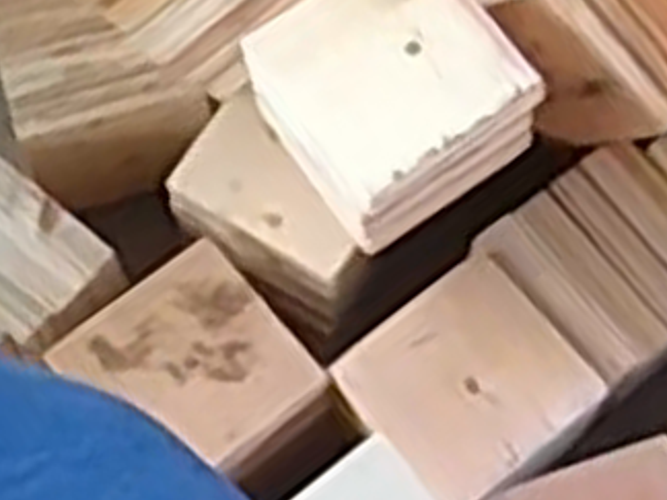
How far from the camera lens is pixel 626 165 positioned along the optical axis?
0.770 metres

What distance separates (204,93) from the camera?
77.1cm

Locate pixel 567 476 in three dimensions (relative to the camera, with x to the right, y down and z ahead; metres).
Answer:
(0.102, 0.099, 0.707)

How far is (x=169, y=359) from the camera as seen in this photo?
28.40 inches

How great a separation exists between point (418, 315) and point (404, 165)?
0.103m

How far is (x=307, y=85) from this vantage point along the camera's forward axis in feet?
2.182

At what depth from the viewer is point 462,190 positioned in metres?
0.738

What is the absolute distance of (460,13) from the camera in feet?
2.243

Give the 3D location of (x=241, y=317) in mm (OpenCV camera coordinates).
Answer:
(-41, 30, 736)

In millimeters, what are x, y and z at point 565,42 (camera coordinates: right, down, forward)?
(103, -92, 717)

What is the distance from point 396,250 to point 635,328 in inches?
4.54

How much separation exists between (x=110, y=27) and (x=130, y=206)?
0.109 m

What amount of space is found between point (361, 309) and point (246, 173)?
8.2 centimetres

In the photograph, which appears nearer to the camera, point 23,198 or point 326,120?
point 326,120

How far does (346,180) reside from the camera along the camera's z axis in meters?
0.659

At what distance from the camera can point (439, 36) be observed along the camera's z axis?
0.677 m

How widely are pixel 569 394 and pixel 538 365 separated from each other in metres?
0.019

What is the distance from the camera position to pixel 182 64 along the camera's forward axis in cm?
76.5

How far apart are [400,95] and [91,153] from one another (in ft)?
0.633
